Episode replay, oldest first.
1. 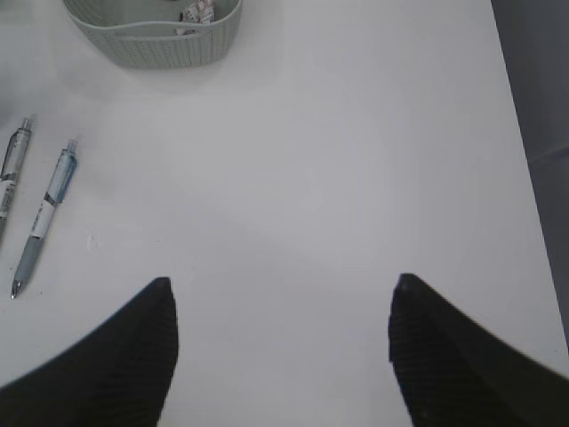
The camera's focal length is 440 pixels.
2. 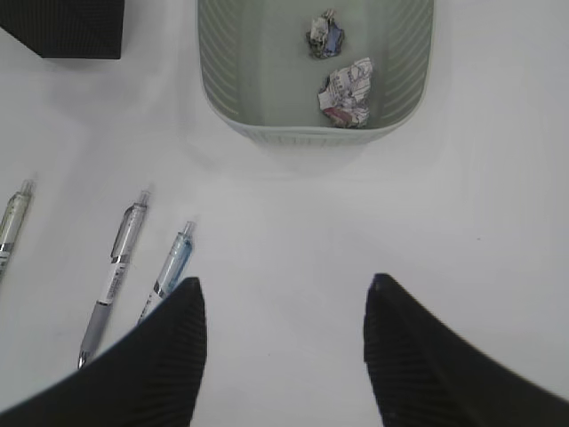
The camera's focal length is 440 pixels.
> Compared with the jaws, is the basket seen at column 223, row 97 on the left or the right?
left
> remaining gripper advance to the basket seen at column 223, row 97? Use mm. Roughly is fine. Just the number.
227
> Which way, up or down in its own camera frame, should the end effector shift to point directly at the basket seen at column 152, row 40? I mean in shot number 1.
up
